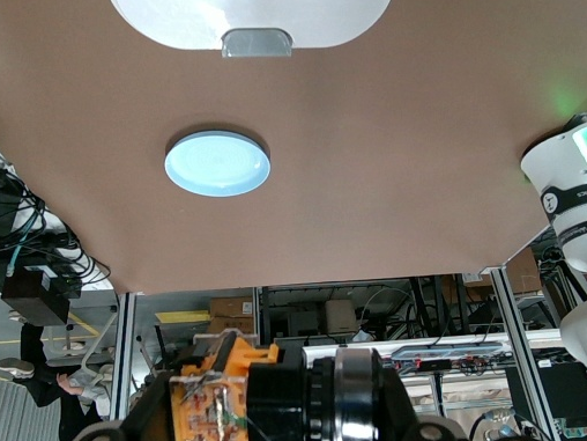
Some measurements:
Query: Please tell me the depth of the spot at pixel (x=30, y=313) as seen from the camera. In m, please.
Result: 1.147 m
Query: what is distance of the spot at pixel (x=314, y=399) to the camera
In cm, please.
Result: 13.5 cm
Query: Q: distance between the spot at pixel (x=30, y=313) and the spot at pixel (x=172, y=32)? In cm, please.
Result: 102.0 cm
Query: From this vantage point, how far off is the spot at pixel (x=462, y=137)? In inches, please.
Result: 32.0 in
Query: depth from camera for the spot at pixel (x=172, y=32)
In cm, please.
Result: 39.6 cm
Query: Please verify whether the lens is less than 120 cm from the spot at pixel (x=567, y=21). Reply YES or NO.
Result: YES
